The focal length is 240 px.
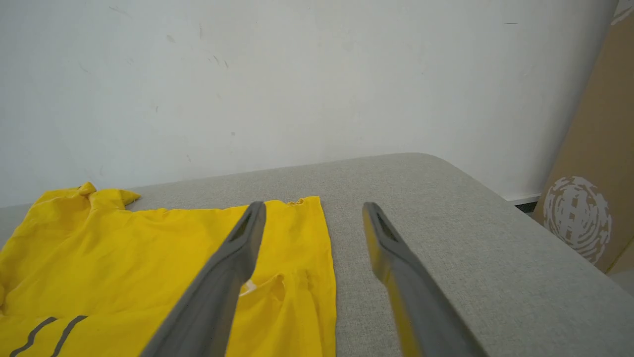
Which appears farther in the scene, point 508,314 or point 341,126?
point 341,126

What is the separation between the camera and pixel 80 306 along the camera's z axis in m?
0.22

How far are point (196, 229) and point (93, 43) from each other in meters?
0.49

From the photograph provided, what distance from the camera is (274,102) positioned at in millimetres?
571

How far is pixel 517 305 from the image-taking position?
203 millimetres

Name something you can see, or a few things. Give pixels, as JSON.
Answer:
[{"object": "brown cardboard sheet", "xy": [595, 148]}]

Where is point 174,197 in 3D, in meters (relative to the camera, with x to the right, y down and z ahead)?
(-0.234, 0.033, 0.403)

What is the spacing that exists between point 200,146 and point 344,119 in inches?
14.29

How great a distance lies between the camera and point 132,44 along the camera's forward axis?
0.48 m

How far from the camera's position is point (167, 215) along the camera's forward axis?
1.057 feet

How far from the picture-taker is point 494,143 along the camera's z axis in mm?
680

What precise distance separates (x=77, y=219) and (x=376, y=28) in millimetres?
633

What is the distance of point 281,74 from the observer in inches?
21.34

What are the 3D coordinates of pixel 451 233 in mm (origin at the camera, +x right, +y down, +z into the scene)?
(156, 65, 279)

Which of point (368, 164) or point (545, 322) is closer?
point (545, 322)

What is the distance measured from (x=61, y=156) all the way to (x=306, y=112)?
619mm

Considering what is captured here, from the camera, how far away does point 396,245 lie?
80 millimetres
